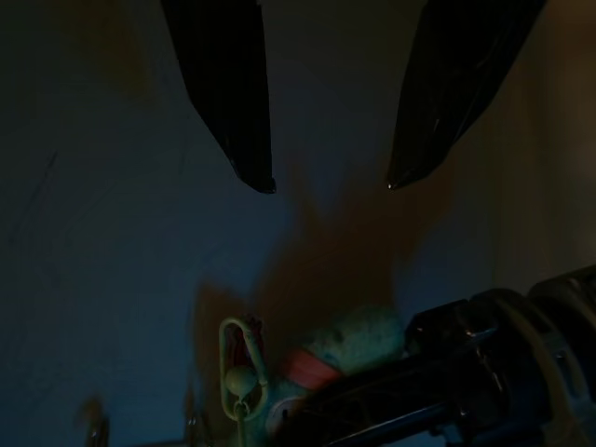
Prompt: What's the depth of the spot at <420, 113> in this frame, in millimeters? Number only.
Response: 82

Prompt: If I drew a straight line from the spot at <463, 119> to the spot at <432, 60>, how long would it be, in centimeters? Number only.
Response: 1.4

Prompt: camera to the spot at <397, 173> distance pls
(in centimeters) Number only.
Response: 9.9

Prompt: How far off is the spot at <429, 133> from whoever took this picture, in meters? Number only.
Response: 0.082

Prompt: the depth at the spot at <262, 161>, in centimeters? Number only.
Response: 9.3

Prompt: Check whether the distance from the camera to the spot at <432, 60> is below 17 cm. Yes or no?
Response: yes

